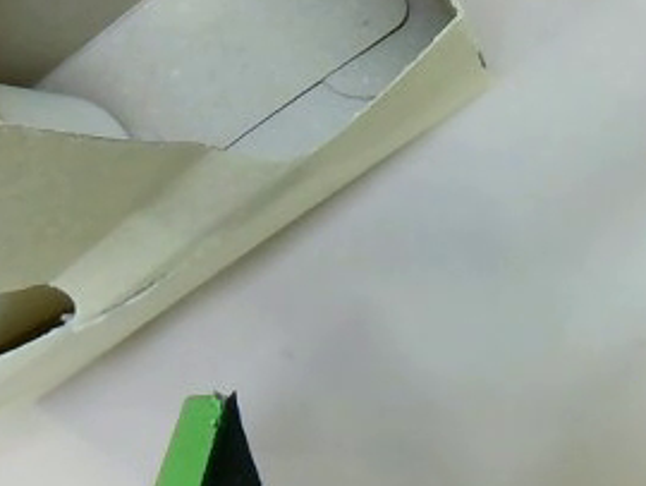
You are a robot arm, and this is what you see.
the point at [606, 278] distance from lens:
230mm
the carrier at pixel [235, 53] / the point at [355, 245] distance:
68mm
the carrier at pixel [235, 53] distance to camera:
258mm
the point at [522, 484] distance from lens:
237mm
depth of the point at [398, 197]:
245mm
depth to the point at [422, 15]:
241mm
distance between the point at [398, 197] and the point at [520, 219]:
35mm
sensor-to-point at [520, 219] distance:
236mm
